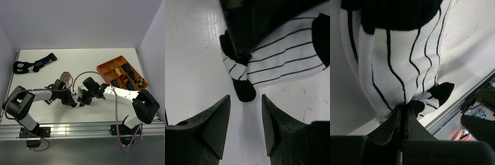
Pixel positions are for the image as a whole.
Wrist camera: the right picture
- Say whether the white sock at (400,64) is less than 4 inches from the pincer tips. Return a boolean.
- True
